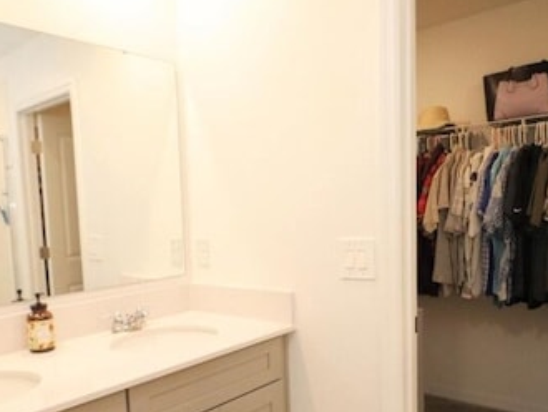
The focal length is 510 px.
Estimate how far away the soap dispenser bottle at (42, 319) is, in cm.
166.2
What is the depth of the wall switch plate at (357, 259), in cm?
166.5
